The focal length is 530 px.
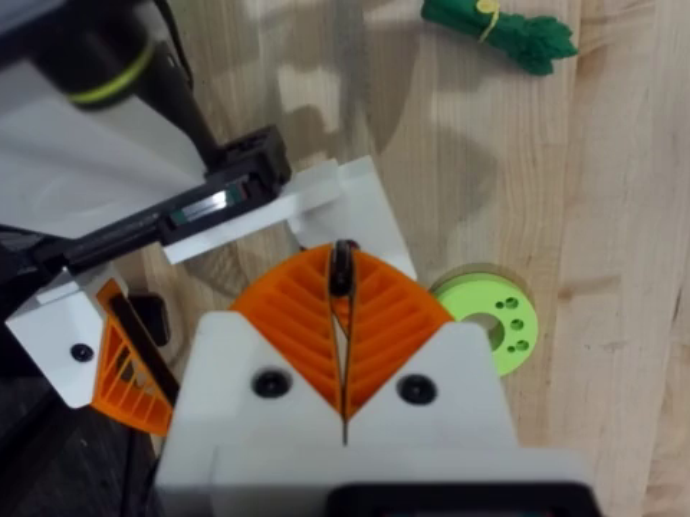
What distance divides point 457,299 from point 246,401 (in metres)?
0.29

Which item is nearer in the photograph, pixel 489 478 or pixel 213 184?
pixel 489 478

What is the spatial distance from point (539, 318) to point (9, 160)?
389 millimetres

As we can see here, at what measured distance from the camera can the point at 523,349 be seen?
16.34 inches

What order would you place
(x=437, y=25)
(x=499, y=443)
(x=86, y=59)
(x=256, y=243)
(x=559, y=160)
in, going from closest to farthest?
1. (x=86, y=59)
2. (x=499, y=443)
3. (x=437, y=25)
4. (x=559, y=160)
5. (x=256, y=243)

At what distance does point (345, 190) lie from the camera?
206mm

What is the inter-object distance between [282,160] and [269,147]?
0.02m

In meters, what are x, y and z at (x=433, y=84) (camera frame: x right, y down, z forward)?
(0.061, -0.120, 0.361)

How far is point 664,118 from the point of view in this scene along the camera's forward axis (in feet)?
1.20

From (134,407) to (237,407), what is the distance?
147 mm

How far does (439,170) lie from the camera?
384mm

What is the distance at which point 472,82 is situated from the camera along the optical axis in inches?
14.17

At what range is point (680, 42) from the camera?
13.60 inches

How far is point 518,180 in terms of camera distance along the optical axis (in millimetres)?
385

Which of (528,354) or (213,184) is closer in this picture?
(213,184)

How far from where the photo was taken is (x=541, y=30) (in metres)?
0.33

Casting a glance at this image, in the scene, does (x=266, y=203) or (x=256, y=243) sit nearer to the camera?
(x=266, y=203)

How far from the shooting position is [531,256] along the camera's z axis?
0.41 meters

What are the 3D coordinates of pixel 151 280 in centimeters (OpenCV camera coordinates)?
(-15.8, 1.8, 42.7)

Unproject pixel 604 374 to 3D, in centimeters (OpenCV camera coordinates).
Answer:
(21.6, 9.7, 44.4)

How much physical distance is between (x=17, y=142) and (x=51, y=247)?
0.301 feet

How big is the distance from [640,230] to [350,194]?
0.944ft

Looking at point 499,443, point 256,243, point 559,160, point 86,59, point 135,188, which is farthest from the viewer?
point 256,243
